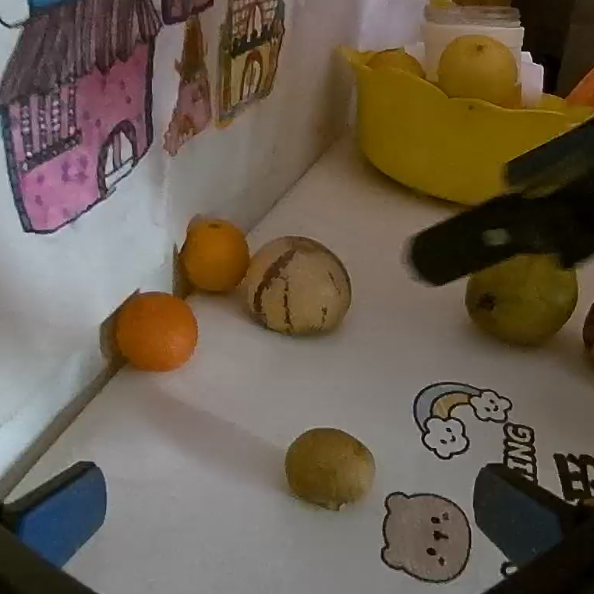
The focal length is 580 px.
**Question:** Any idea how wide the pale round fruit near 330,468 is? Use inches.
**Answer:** about 1.2 inches

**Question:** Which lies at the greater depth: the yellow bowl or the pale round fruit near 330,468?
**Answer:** the yellow bowl

